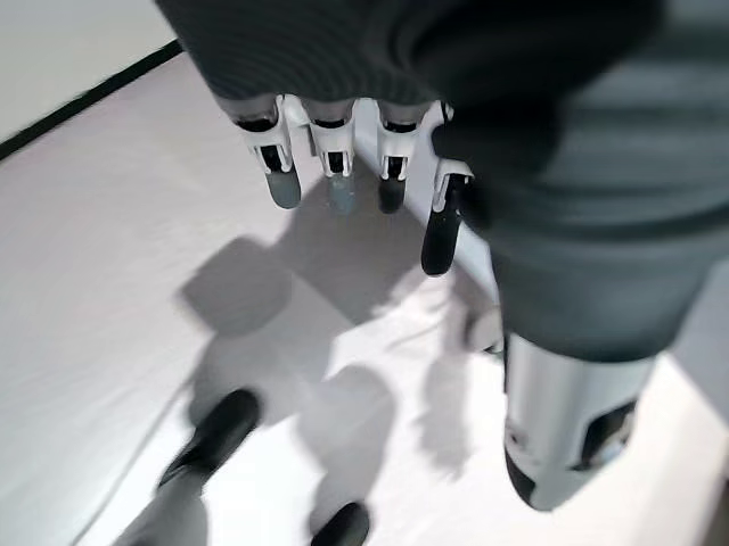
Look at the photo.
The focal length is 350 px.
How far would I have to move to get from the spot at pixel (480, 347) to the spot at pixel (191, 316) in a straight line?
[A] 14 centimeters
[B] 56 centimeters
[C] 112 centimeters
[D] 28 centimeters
B
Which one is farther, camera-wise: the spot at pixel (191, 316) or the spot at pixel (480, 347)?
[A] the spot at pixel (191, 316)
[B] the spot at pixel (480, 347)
B
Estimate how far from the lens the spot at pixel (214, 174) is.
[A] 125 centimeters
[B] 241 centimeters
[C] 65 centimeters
C
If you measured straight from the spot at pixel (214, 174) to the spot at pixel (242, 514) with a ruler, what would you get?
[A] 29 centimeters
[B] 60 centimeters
B
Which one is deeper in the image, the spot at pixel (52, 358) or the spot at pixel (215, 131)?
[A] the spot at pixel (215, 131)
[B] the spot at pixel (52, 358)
A
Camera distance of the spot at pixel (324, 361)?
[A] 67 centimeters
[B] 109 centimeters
A
